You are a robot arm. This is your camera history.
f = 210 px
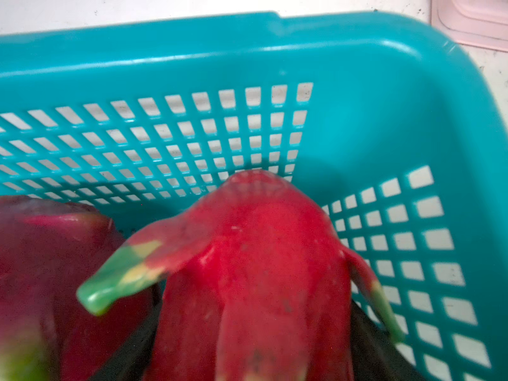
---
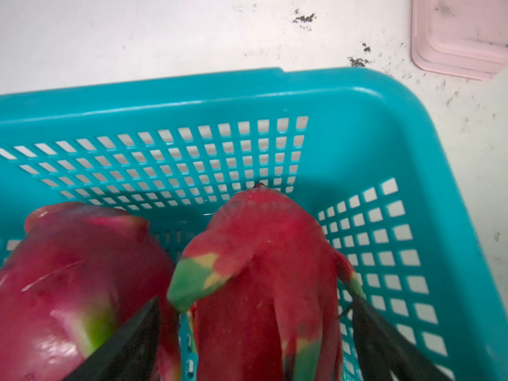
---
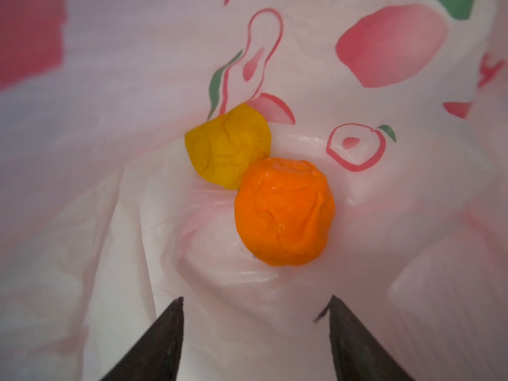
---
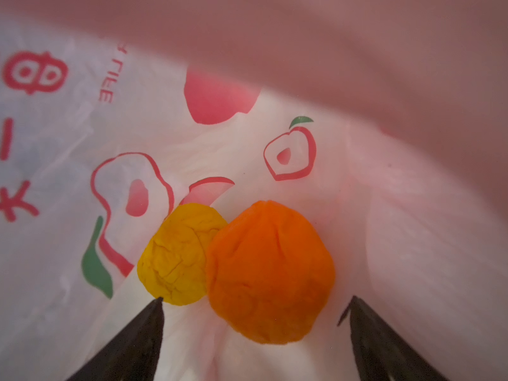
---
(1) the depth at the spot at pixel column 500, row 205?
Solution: 104 mm
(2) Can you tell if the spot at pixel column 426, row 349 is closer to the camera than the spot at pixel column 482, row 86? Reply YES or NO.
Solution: YES
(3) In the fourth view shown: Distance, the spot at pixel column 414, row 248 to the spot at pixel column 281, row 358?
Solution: 102 mm
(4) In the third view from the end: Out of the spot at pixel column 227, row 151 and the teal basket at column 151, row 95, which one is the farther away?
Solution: The spot at pixel column 227, row 151
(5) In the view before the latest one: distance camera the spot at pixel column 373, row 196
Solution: 176 mm
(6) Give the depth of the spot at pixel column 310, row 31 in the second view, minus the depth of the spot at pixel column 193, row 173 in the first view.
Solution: 122 mm
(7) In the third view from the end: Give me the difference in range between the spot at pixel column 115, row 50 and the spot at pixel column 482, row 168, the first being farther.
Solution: 48 mm
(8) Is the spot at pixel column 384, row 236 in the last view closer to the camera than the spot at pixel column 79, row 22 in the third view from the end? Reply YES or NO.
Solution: YES
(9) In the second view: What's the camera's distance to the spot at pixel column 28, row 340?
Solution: 88 mm
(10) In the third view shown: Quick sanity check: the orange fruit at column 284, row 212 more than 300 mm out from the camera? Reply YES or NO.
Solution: NO
